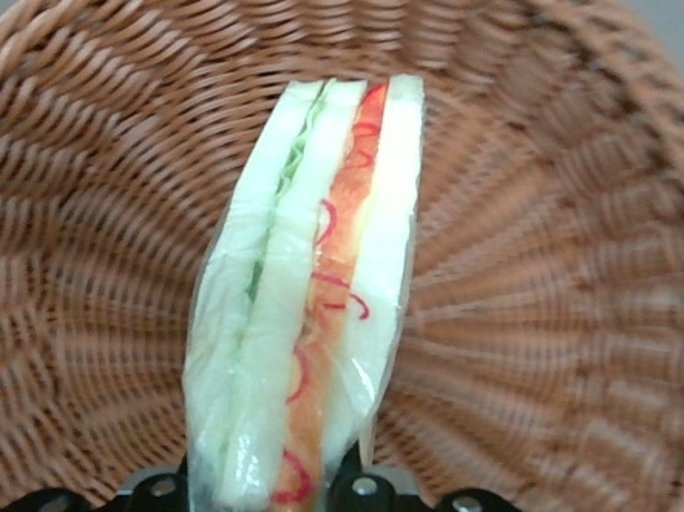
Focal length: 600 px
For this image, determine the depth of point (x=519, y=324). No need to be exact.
238 mm, roughly.
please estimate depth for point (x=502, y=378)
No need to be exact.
The camera is 242 mm from point (x=502, y=378).
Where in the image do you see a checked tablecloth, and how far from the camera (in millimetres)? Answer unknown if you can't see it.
unknown
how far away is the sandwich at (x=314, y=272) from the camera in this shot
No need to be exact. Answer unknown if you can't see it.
Somewhere near 149 mm.
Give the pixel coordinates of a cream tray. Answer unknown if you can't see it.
unknown
